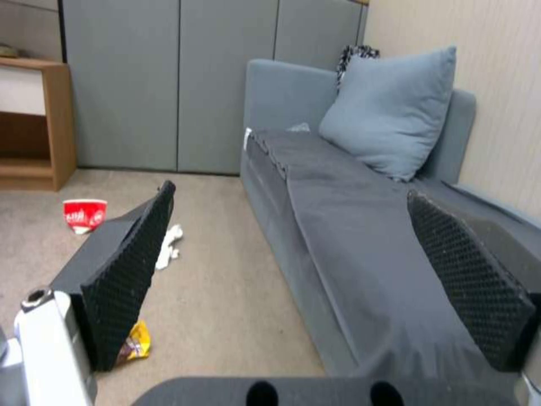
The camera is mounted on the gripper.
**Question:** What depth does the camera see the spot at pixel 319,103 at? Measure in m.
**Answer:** about 1.63 meters

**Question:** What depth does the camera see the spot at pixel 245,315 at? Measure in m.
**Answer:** about 0.83 meters

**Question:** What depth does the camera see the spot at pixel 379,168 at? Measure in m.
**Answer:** about 1.07 meters

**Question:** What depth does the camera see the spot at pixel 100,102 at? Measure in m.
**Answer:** about 1.47 meters

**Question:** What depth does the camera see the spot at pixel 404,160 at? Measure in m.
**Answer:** about 1.02 meters

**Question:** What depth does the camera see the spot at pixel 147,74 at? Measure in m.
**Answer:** about 1.50 meters

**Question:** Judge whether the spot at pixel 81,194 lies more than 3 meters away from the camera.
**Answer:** no

